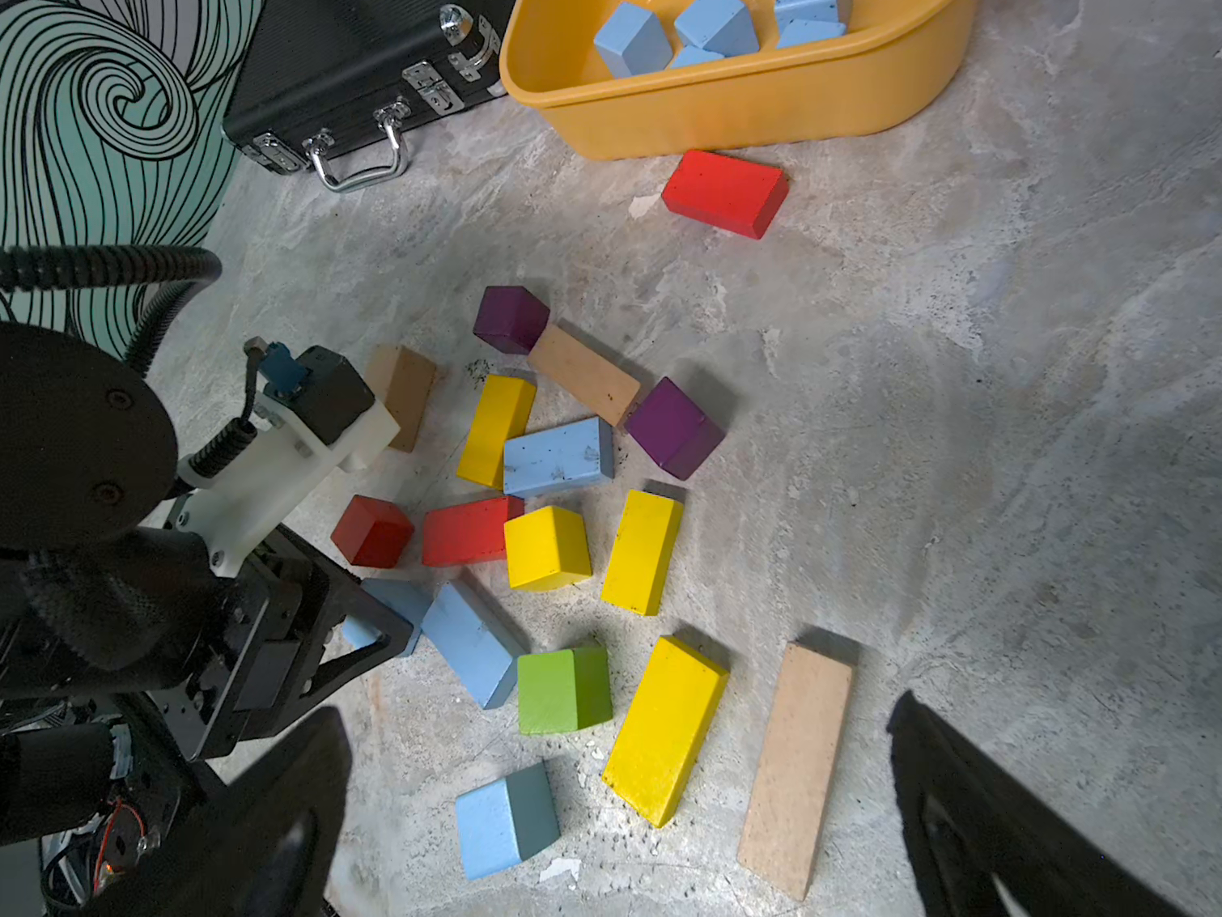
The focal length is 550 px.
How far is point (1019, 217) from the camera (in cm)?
22.8
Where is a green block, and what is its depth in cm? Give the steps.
Position in the image: (562, 682)
Opposite edges: (518, 694), (609, 685)
Size in the image = sqrt((609 - 518)^2 + (694 - 685)^2) = 91 px
True size: about 4.1 cm
Distance = focal length * true size / size in the image = 550 * 4.1 / 91 = 24.8 cm
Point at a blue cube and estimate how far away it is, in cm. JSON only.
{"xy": [632, 41], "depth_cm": 32.1}
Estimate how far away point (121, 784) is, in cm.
37.6
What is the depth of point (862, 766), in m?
0.201
